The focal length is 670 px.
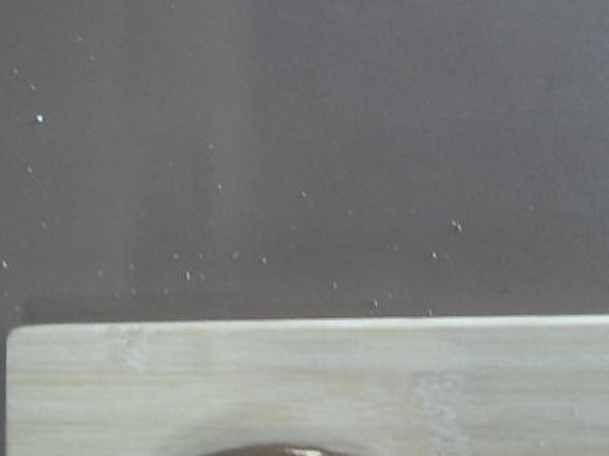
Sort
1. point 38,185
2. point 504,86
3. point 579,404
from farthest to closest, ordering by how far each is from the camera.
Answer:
point 38,185 > point 504,86 > point 579,404

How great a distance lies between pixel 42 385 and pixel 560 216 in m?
0.206

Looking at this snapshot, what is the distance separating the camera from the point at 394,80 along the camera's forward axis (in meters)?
0.262

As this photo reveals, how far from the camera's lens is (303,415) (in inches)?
9.73

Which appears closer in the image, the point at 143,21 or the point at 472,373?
the point at 472,373

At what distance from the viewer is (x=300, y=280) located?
0.868ft

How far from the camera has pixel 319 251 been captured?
0.264m

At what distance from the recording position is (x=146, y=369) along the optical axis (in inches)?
9.99

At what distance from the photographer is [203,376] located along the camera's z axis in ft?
0.825

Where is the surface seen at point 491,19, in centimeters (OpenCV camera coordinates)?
(7.2, -8.0, 25.8)

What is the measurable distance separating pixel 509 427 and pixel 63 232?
18.7 cm

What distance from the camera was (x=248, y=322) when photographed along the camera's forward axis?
0.835 feet

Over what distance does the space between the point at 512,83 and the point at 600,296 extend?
8.5 centimetres

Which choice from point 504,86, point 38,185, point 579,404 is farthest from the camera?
point 38,185

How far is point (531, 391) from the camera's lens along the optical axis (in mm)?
239

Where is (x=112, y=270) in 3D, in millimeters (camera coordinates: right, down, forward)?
(-78, 17, 274)

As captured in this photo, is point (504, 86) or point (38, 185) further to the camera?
point (38, 185)

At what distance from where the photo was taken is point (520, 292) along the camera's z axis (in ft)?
0.836

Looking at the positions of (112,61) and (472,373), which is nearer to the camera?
(472,373)

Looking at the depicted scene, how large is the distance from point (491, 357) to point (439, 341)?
0.061ft

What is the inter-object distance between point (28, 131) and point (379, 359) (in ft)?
0.563

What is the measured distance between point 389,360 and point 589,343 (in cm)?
6.8

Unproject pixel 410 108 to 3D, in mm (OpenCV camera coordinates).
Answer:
(41, -46, 261)
